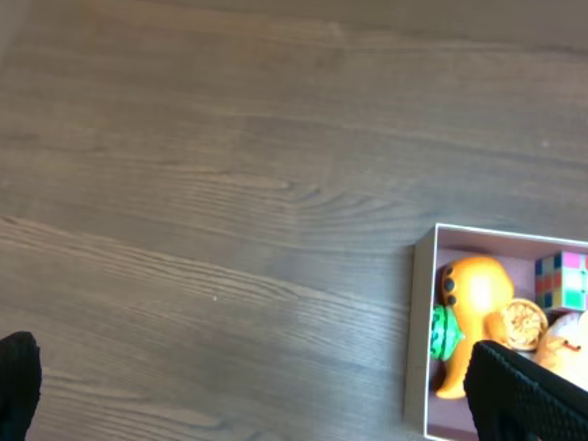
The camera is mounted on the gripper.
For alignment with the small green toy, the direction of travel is right.
